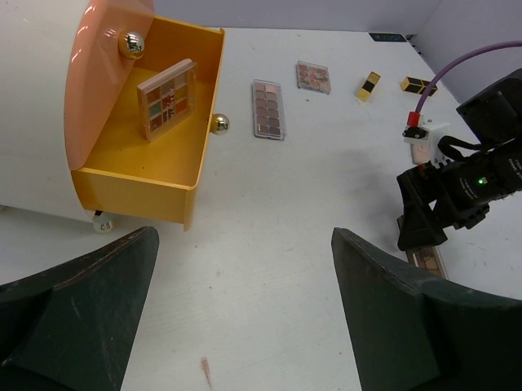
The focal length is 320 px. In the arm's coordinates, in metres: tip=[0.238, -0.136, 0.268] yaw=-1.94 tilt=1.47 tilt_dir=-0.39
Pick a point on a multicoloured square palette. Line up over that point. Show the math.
Multicoloured square palette: pixel (167, 95)
Going straight down, the gripper lands at: (191, 335)
Gap right in the image ≈ -0.062 m
Gap up in the image ≈ 0.202 m
Image right, in the arm's axes = (cos(yaw), sin(yaw)) = (cos(-1.94), sin(-1.94)) = (-0.361, -0.933)
Image up, in the arm's axes = (-sin(yaw), cos(yaw)) = (0.933, -0.361)
Move = gap right * image right + gap up * image up = -0.062 * (-0.361, -0.933) + 0.202 * (0.933, -0.361) = (0.211, -0.015) m
New position = tip + move = (0.238, -0.136) + (0.211, -0.015) = (0.449, -0.151) m
Distance to move = sqrt(0.211^2 + (-0.015)^2) = 0.212 m
Lined up before the move (within 0.02 m)? 0.212 >= 0.02, so no
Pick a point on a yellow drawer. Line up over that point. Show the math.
Yellow drawer: pixel (129, 163)
Going straight down, the gripper lands at: (191, 335)
Gap right in the image ≈ -0.090 m
Gap up in the image ≈ 0.145 m
Image right, in the arm's axes = (cos(yaw), sin(yaw)) = (cos(-1.94), sin(-1.94)) = (-0.361, -0.933)
Image up, in the arm's axes = (-sin(yaw), cos(yaw)) = (0.933, -0.361)
Move = gap right * image right + gap up * image up = -0.090 * (-0.361, -0.933) + 0.145 * (0.933, -0.361) = (0.168, 0.032) m
New position = tip + move = (0.238, -0.136) + (0.168, 0.032) = (0.406, -0.104) m
Distance to move = sqrt(0.168^2 + 0.032^2) = 0.171 m
Lined up before the move (within 0.02 m)? 0.171 >= 0.02, so no
